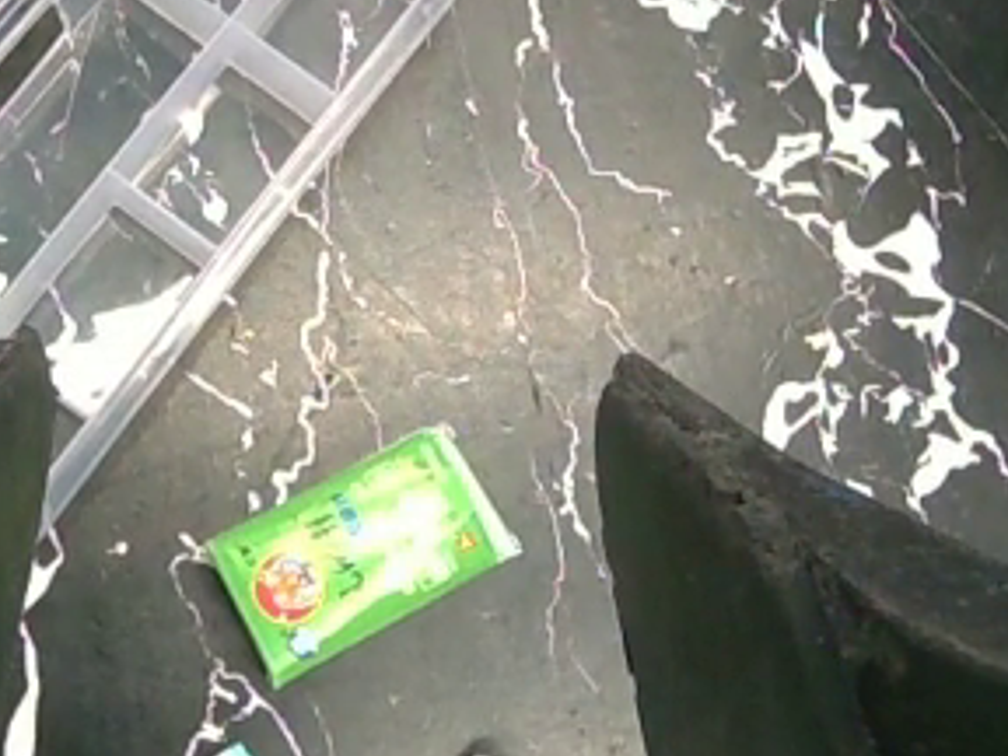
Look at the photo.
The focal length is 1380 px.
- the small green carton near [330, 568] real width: 33 millimetres.
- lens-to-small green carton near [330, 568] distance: 293 millimetres.
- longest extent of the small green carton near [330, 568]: 58 millimetres.
